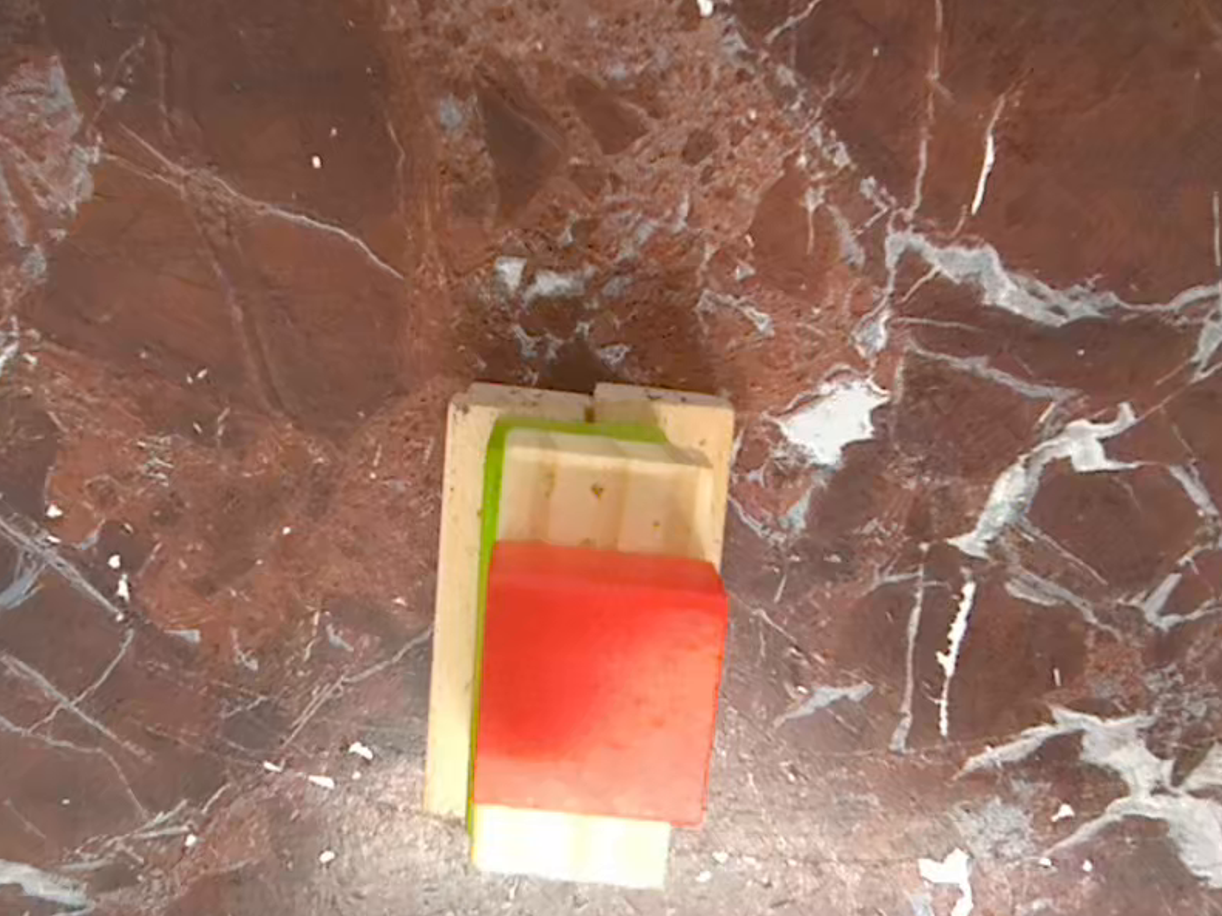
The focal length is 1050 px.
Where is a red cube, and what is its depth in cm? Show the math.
Location: (606, 626)
Endpoints: (586, 813), (611, 551)
Size in pixels = √((611 − 586)² + (813 − 551)²) = 263 px
Physical size ≈ 3.2 cm
Depth = focal length × physical size / size in pixels = 1050 × 3.2 / 263 = 12.8 cm
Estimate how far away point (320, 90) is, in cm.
20.1
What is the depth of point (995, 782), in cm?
23.0
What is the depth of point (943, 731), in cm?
22.7
